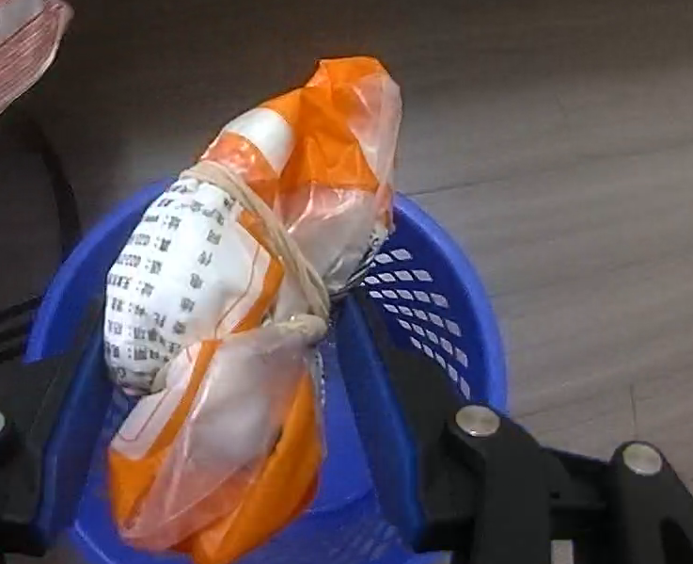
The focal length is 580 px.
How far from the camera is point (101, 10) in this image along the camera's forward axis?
25.56 inches

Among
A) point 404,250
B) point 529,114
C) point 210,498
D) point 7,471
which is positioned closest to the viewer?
point 7,471

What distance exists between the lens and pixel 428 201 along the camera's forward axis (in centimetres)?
56.8

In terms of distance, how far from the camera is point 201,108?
0.60 meters

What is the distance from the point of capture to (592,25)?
61.2cm

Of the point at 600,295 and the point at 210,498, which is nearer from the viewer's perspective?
the point at 210,498

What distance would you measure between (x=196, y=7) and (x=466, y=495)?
2.313ft

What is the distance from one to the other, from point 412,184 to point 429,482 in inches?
20.38

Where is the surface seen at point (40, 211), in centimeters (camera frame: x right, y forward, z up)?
(-32.8, 56.0, 6.9)

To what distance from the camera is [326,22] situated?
0.63m

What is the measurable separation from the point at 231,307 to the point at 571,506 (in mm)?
62

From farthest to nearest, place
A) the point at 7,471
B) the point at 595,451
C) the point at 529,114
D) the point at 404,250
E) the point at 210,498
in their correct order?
the point at 529,114, the point at 595,451, the point at 404,250, the point at 210,498, the point at 7,471

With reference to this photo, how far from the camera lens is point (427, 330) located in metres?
0.38

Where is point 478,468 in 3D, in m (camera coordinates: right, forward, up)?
(0.018, 0.075, -0.025)

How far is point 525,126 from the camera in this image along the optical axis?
1.912ft

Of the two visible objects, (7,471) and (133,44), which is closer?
(7,471)

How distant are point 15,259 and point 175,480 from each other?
562mm

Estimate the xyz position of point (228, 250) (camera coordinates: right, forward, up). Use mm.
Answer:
(-20, 97, 5)

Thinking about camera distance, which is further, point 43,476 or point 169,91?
point 169,91

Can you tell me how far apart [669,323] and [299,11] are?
0.54 metres

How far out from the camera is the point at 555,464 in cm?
7.9

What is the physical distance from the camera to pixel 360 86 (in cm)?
11.6

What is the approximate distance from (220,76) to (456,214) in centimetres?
30.4
